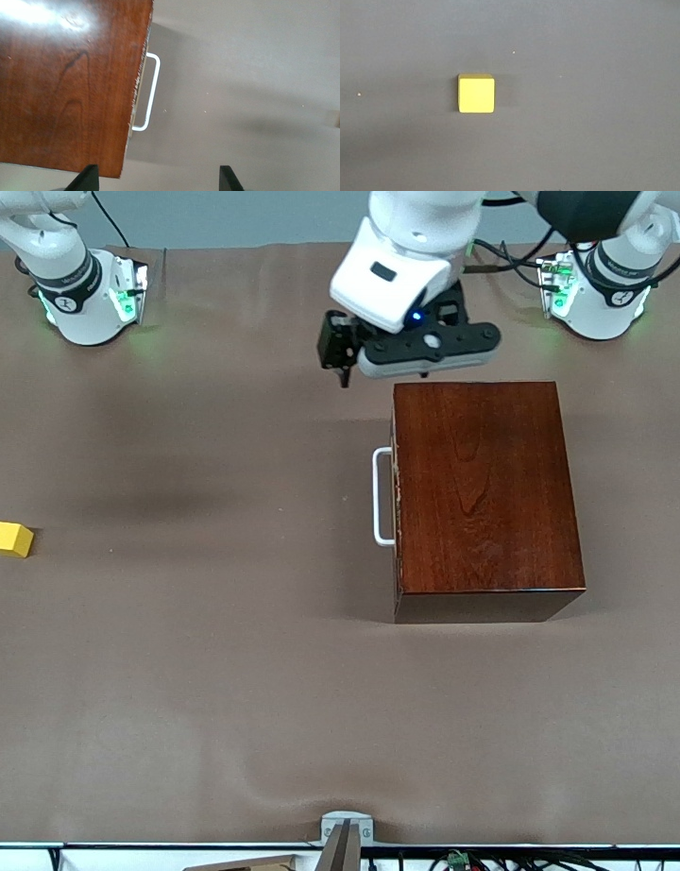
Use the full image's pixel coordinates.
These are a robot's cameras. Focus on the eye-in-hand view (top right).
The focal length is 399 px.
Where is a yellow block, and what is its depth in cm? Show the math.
Position in the image: (477, 93)
Endpoints: (476, 73), (476, 113)
Apparent size = 113 − 73 = 40 px
Physical size ≈ 5.9 cm
Distance = focal length × physical size / apparent size = 399 × 5.9 / 40 = 58.9 cm
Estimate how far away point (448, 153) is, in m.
0.62
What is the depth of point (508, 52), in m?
0.61
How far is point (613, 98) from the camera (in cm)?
61.5
